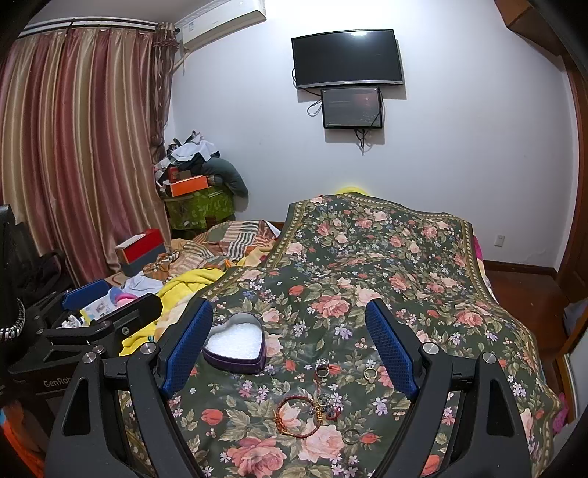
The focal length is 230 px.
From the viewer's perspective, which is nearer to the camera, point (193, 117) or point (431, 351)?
point (431, 351)

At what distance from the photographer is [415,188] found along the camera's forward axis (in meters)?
1.353

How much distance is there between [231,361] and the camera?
0.891ft

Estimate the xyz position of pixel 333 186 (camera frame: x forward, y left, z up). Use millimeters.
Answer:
(1595, -344, 409)

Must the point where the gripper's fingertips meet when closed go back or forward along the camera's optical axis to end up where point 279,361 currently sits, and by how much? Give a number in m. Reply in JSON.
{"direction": "forward", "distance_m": 0.171}

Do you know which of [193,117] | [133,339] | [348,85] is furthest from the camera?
[193,117]

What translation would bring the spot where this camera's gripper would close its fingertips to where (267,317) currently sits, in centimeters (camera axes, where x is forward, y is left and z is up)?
(25.9, 3.5, -9.4)

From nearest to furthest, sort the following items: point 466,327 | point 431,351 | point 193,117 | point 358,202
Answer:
point 431,351 → point 466,327 → point 358,202 → point 193,117

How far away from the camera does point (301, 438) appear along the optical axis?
0.621ft

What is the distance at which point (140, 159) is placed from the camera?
1.518 meters

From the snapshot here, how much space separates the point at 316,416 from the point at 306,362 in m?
0.092

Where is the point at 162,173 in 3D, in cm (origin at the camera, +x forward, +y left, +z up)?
(166.6, 105.8, 59.2)

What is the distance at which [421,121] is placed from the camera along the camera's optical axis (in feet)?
3.741

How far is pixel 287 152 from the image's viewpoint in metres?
1.614

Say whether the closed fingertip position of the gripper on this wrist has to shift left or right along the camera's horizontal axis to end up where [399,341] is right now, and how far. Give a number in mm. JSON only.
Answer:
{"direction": "right", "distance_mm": 46}

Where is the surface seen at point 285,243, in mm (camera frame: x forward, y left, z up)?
(733, 3, -2)

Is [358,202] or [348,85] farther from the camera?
[348,85]

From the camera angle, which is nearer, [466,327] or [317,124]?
[466,327]

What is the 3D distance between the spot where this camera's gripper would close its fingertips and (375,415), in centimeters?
22.2

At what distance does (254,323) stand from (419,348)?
0.303 metres

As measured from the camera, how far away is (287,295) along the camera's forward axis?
1.379 ft

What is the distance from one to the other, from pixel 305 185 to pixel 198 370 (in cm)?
155.2

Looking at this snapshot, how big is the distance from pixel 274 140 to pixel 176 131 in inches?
43.72

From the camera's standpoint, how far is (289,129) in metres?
1.528

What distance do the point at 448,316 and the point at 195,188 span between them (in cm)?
163.4

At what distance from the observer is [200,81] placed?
1596mm

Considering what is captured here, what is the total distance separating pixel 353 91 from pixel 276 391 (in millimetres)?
1553
